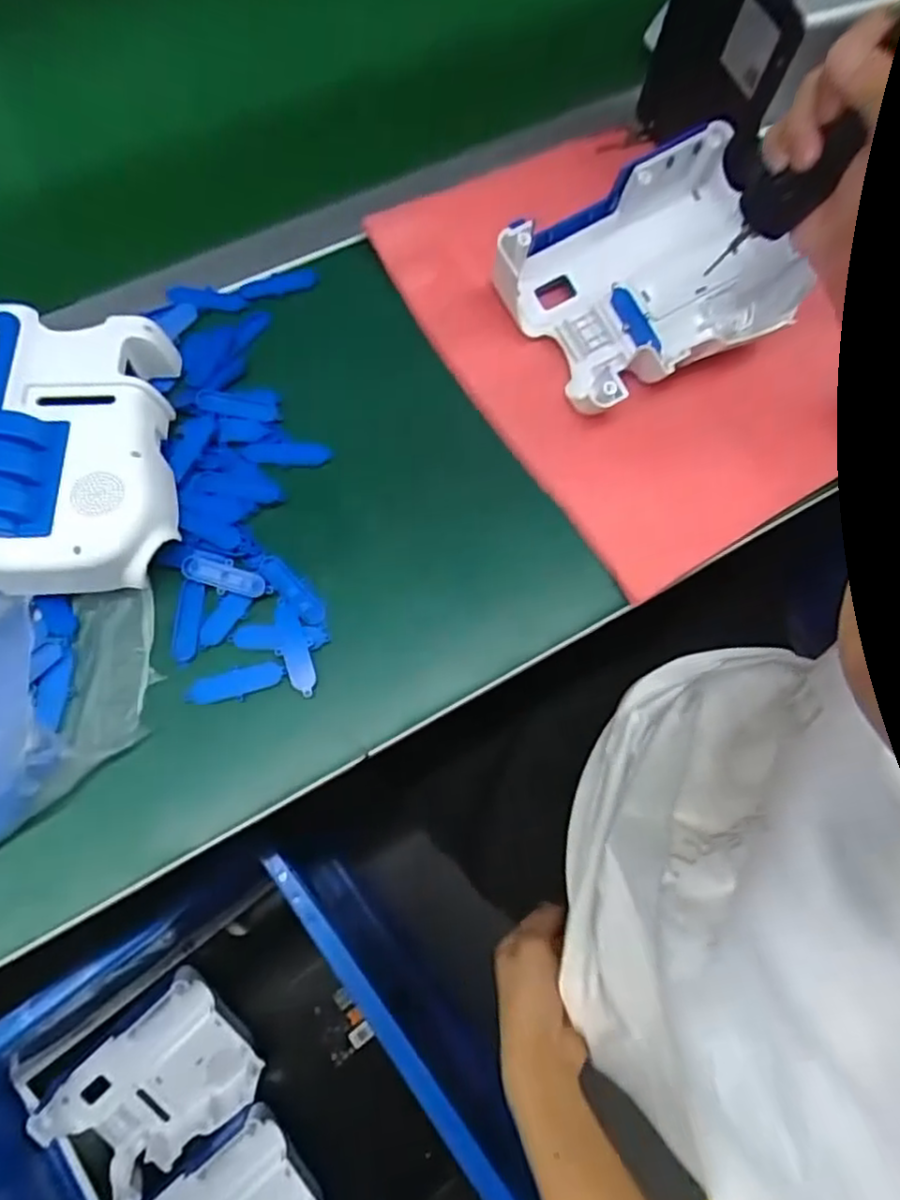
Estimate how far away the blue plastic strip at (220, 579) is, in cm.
41.9
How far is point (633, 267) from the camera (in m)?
0.411
